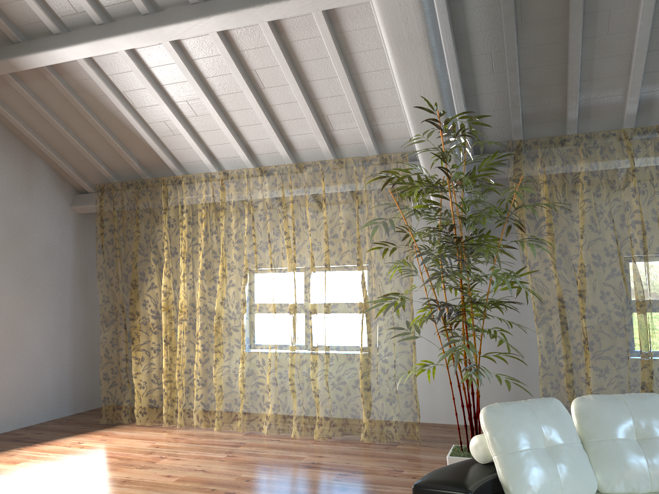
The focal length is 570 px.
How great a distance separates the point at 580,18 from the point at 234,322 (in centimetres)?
1191

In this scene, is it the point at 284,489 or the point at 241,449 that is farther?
the point at 241,449

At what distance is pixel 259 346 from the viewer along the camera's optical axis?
42.7 feet

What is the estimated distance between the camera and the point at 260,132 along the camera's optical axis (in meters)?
5.38

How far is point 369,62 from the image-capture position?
4471 mm

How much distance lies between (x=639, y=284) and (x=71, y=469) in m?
18.2

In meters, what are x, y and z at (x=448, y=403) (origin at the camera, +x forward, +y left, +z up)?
(5.68, -1.18, -1.56)

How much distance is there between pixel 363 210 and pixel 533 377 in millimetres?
7540

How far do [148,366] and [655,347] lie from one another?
12.1 m

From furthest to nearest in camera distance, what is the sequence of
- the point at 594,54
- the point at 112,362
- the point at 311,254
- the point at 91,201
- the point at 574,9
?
the point at 311,254, the point at 112,362, the point at 91,201, the point at 594,54, the point at 574,9

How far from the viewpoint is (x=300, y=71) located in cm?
465

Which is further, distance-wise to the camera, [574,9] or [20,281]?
[20,281]

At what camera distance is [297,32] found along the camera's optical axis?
4323 mm

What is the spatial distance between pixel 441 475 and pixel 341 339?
423 inches

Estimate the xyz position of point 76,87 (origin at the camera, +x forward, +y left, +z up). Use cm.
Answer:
(518, 229, 145)

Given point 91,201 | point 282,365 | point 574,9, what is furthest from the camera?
point 282,365

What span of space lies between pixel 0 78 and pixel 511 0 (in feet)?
14.6

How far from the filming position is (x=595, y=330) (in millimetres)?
9713

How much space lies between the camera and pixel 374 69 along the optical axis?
14.9 ft

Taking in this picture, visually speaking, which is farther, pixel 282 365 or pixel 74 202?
pixel 282 365

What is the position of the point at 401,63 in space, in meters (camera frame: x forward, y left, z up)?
(3.71, -0.47, 1.19)

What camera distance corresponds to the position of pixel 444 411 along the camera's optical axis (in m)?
5.69

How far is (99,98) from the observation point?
5272 millimetres
